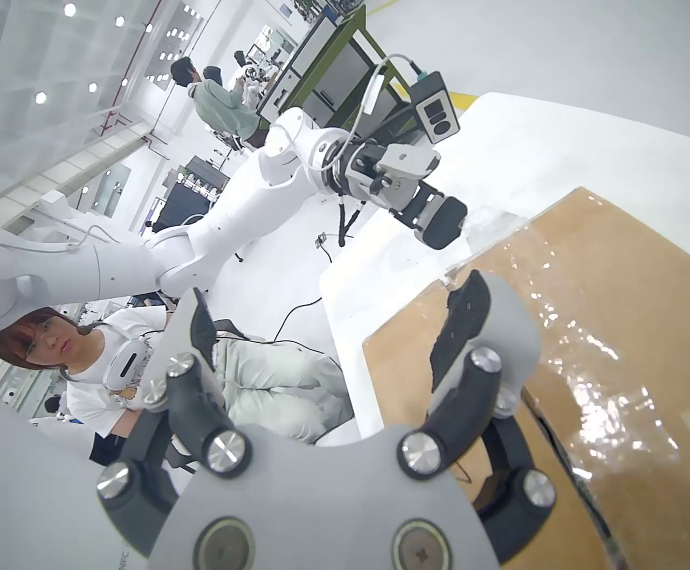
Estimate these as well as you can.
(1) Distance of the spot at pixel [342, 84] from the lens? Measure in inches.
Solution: It's about 62.4 in away.
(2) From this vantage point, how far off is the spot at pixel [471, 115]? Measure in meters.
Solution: Approximately 0.525 m.
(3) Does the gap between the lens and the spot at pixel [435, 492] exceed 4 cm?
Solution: yes
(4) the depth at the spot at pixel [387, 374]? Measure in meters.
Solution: Approximately 0.248 m.
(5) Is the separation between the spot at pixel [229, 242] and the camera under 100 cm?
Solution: yes
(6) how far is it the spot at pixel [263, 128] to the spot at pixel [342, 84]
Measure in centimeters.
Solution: Best guess: 108.1 cm.
